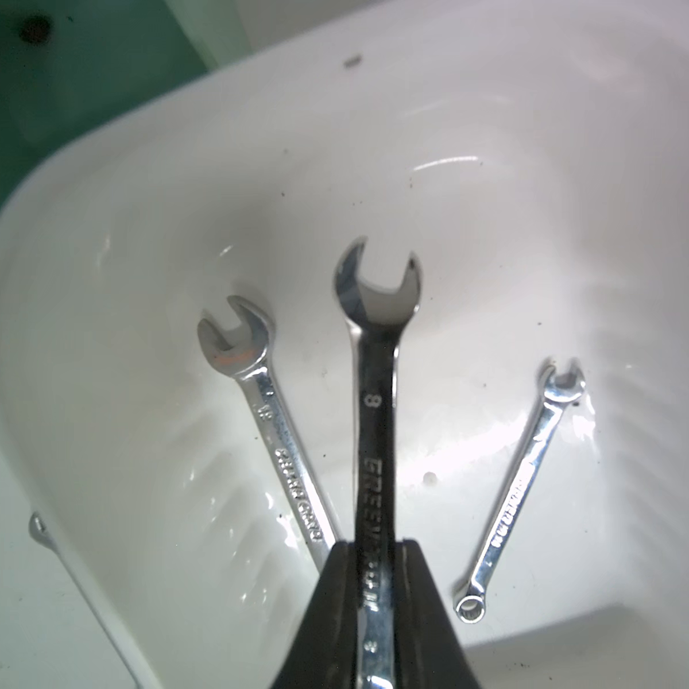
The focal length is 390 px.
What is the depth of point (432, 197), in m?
0.128
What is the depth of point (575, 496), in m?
0.155
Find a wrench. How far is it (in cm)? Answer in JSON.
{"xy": [564, 388], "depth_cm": 14.3}
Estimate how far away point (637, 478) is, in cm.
15.2
